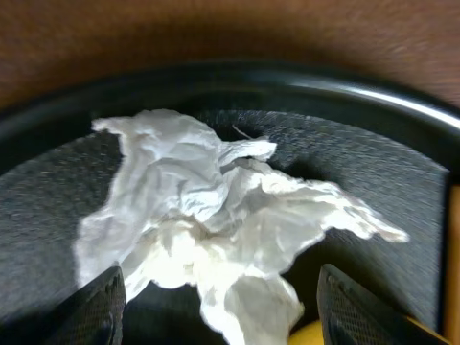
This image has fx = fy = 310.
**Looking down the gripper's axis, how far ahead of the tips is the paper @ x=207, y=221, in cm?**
Projected onto the approach axis, the distance from the fingertips to the paper @ x=207, y=221 comes to 2.1 cm.

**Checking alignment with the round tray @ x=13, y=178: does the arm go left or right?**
To grasp the round tray @ x=13, y=178, the jaws have to slide left.

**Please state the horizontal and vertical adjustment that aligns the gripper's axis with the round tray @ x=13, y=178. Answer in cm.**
In the end effector's frame, pointing the fingers straight at the round tray @ x=13, y=178 calls for a shift of 7.6 cm to the left and 2.1 cm up.

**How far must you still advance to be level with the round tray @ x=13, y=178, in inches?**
The forward offset of the round tray @ x=13, y=178 from the gripper's fingertips along the approach axis is 1.1 in.

